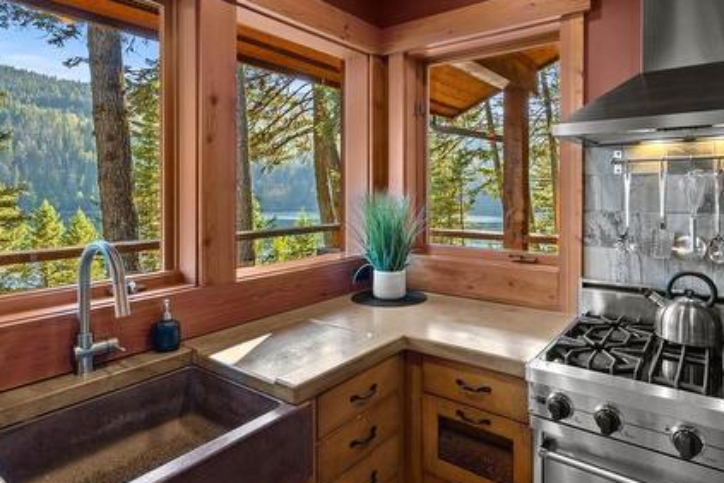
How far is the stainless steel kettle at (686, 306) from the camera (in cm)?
140.0
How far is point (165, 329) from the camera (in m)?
1.542
